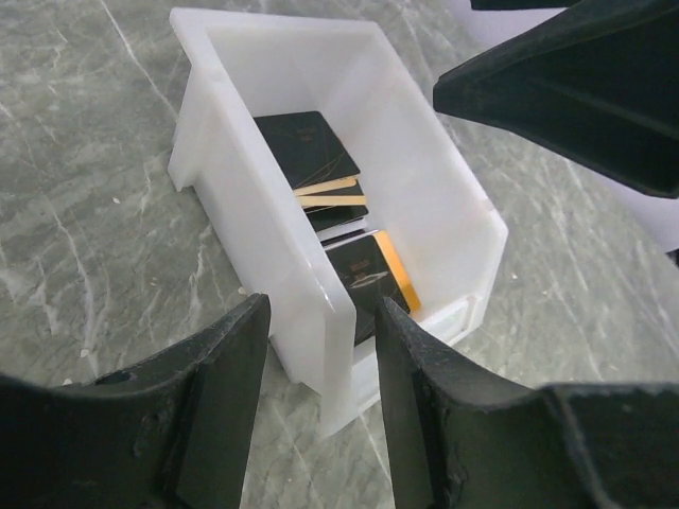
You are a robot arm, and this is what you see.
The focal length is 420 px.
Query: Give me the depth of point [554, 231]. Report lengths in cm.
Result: 39.2 centimetres
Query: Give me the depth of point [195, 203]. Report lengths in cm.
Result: 22.2 centimetres
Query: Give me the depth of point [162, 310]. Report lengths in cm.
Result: 19.1 centimetres
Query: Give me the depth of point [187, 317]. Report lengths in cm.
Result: 19.5 centimetres
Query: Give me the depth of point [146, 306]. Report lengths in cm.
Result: 18.8 centimetres
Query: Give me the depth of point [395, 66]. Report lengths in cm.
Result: 22.9 centimetres
